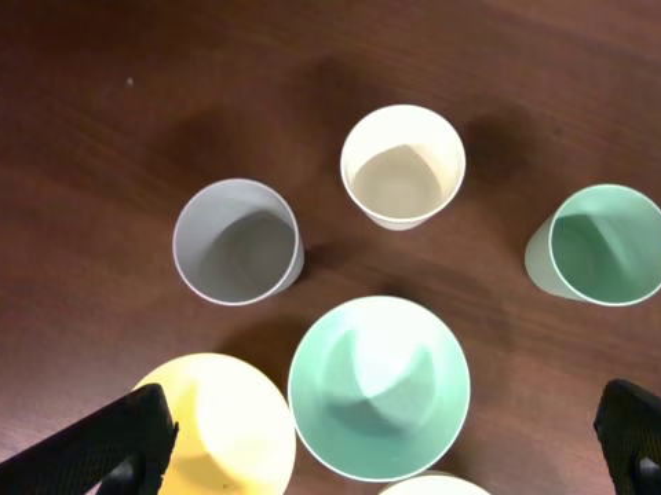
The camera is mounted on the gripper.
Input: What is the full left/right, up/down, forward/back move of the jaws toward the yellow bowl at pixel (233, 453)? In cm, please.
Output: Left: 11.6 centimeters, down: 21.0 centimeters, forward: 15.9 centimeters.
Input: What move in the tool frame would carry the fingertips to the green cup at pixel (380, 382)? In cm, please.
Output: Left: 0.6 centimeters, down: 16.8 centimeters, forward: 18.9 centimeters.
